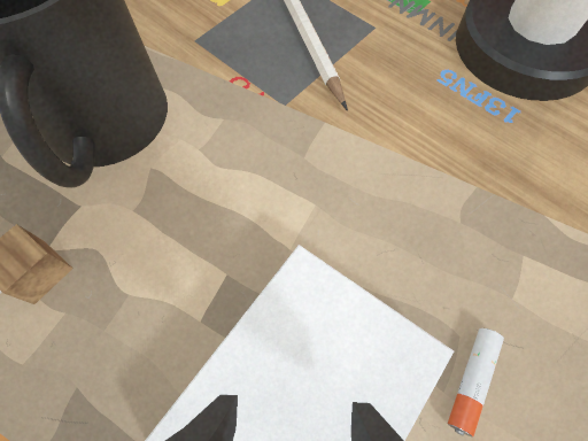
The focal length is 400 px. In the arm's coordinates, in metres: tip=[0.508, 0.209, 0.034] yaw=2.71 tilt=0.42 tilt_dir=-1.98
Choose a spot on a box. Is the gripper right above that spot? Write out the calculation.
Box: pixel (314, 361)
Spot straight below the gripper: (294, 412)
Offset right in the image ≈ 0.007 m
Offset up in the image ≈ 0.019 m
Image right, in the arm's axes = (cos(yaw), sin(yaw)) = (cos(2.71), sin(2.71)) = (-0.908, 0.418)
Image up, in the arm's axes = (-sin(yaw), cos(yaw)) = (-0.418, -0.908)
Move = offset right × image right + offset up × image up = 0.007 × (-0.908, 0.418) + 0.019 × (-0.418, -0.908) = (-0.014, -0.014) m
Target = tip + move = (0.508, 0.209) + (-0.014, -0.014) = (0.494, 0.195) m
Distance to move = √((-0.014)² + (-0.014)²) = 0.01980 m
Lined up (within 0.02 m)? 0.01980 < 0.02, so yes
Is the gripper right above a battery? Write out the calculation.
Battery: pixel (476, 383)
Spot straight below the gripper: (294, 412)
Offset right in the image ≈ 0.075 m
Offset up in the image ≈ 0.015 m
Image right, in the arm's axes = (cos(yaw), sin(yaw)) = (cos(2.71), sin(2.71)) = (-0.908, 0.418)
Image up, in the arm's axes = (-sin(yaw), cos(yaw)) = (-0.418, -0.908)
Move = offset right × image right + offset up × image up = 0.075 × (-0.908, 0.418) + 0.015 × (-0.418, -0.908) = (-0.074, 0.018) m
Target = tip + move = (0.508, 0.209) + (-0.074, 0.018) = (0.434, 0.227) m
Distance to move = √((-0.074)² + 0.018²) = 0.076 m
Lined up (within 0.02 m)? 0.076 ≥ 0.02, so no
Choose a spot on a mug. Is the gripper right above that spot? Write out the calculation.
Mug: pixel (76, 86)
Spot straight below the gripper: (294, 412)
Offset right in the image ≈ -0.102 m
Offset up in the image ≈ 0.125 m
Image right, in the arm's axes = (cos(yaw), sin(yaw)) = (cos(2.71), sin(2.71)) = (-0.908, 0.418)
Image up, in the arm's axes = (-sin(yaw), cos(yaw)) = (-0.418, -0.908)
Move = offset right × image right + offset up × image up = -0.102 × (-0.908, 0.418) + 0.125 × (-0.418, -0.908) = (0.040, -0.156) m
Target = tip + move = (0.508, 0.209) + (0.040, -0.156) = (0.548, 0.053) m
Distance to move = √(0.040² + (-0.156)²) = 0.161 m
Lined up (within 0.02 m)? 0.161 ≥ 0.02, so no
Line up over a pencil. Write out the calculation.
Pencil: pixel (316, 49)
Spot straight below the gripper: (294, 412)
Offset right in the image ≈ 0.003 m
Offset up in the image ≈ 0.204 m
Image right, in the arm's axes = (cos(yaw), sin(yaw)) = (cos(2.71), sin(2.71)) = (-0.908, 0.418)
Image up, in the arm's axes = (-sin(yaw), cos(yaw)) = (-0.418, -0.908)
Move = offset right × image right + offset up × image up = 0.003 × (-0.908, 0.418) + 0.204 × (-0.418, -0.908) = (-0.088, -0.184) m
Target = tip + move = (0.508, 0.209) + (-0.088, -0.184) = (0.420, 0.025) m
Distance to move = √((-0.088)² + (-0.184)²) = 0.204 m
Lined up before the move (within 0.02 m)? 0.204 ≥ 0.02, so no
